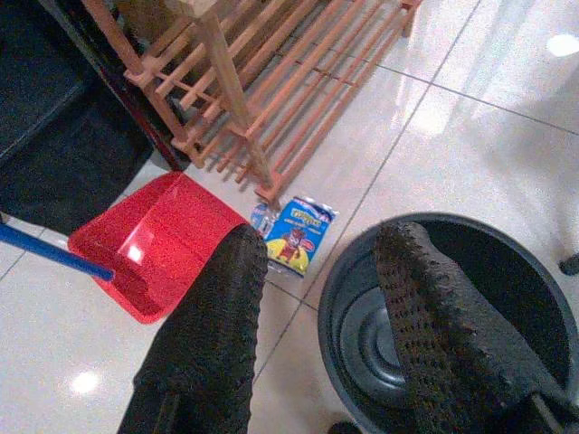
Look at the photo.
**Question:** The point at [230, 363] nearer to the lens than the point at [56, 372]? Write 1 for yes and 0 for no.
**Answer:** 1

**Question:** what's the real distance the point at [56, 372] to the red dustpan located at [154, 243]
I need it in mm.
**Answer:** 293 mm

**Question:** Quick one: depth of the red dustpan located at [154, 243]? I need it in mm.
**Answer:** 757 mm

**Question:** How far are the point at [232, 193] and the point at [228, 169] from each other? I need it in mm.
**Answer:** 57 mm

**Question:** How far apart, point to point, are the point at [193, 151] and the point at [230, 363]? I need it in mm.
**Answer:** 740 mm

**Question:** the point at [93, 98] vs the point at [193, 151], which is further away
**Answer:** the point at [193, 151]

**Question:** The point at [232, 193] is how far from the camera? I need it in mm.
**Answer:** 787 mm

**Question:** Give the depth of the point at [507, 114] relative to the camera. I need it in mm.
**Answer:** 786 mm

